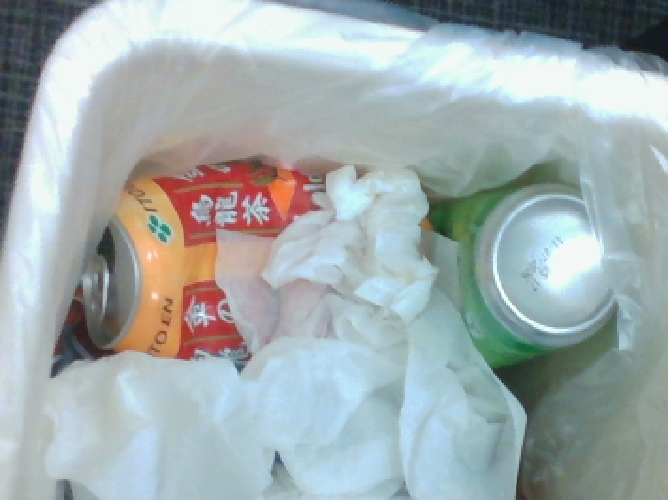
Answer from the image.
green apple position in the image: Green apple not found
spatial distance the orange can at <181, 264> to the spot at <12, 386>: 12.3 cm
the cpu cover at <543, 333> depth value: Can't see any cpu cover
the spot at <326, 421> z distance from camera: 42.3 cm
can see the green can: Yes
Distance (the spot at <177, 8>, the spot at <646, 145>): 16.0 cm
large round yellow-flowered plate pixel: No large round yellow-flowered plate in this image
